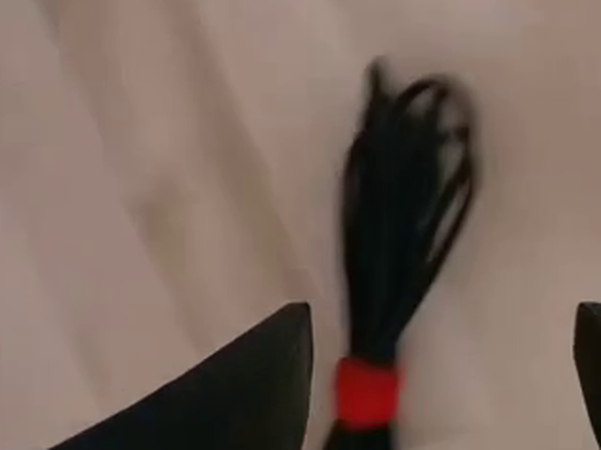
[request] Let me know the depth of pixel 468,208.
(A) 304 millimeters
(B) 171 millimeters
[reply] (B) 171 millimeters
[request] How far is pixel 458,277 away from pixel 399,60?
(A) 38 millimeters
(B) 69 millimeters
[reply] (B) 69 millimeters
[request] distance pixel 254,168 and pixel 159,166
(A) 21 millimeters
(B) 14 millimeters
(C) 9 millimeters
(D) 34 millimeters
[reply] (D) 34 millimeters
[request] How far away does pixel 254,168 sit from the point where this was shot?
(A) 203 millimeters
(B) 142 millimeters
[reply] (A) 203 millimeters
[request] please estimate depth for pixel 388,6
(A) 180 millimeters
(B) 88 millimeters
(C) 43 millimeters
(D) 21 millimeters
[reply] (A) 180 millimeters
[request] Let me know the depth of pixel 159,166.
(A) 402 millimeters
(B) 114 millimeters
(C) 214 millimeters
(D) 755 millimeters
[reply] (C) 214 millimeters
